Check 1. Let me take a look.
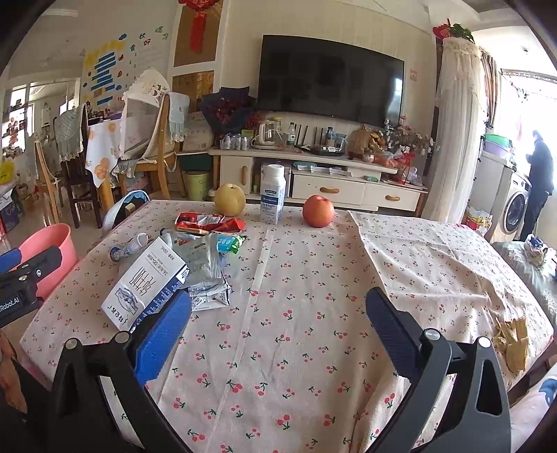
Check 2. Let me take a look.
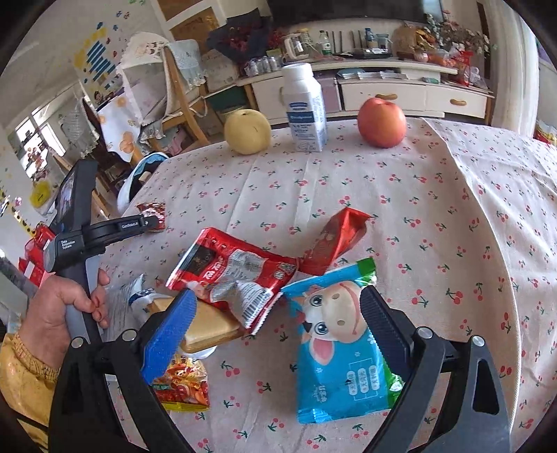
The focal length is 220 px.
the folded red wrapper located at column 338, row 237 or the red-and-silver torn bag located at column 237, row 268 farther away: The red-and-silver torn bag.
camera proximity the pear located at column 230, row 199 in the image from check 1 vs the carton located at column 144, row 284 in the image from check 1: The carton.
